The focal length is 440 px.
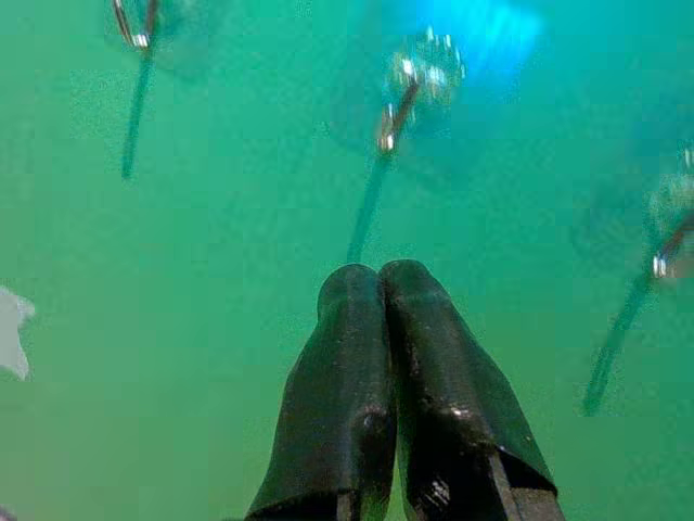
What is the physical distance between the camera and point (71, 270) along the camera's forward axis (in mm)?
216

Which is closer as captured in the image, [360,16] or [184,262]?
[360,16]

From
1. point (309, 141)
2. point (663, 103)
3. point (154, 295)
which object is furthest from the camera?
point (154, 295)

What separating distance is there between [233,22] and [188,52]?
0.88 inches

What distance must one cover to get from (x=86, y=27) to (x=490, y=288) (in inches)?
7.36

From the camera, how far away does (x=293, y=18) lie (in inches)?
6.01

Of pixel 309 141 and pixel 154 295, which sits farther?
pixel 154 295

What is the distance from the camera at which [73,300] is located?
0.725ft

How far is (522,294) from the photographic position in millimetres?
156

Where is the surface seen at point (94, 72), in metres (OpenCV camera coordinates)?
(-0.104, -0.075, 0.180)

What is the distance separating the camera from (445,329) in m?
0.070

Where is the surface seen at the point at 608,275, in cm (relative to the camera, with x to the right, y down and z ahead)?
(8.8, 0.7, 14.7)

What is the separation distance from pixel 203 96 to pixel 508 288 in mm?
136

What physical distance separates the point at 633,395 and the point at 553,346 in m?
0.032

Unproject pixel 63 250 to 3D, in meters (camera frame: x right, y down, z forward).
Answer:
(-0.138, -0.003, 0.213)

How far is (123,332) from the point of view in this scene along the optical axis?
0.713 ft

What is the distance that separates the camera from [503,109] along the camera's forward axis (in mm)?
141

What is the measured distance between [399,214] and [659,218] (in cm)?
8.3

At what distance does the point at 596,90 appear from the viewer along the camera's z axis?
13.3cm

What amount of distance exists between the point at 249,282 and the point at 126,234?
64mm

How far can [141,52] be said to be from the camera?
0.564 feet

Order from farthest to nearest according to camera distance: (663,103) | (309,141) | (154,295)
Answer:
(154,295) > (309,141) > (663,103)

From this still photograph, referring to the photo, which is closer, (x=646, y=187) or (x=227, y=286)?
(x=646, y=187)
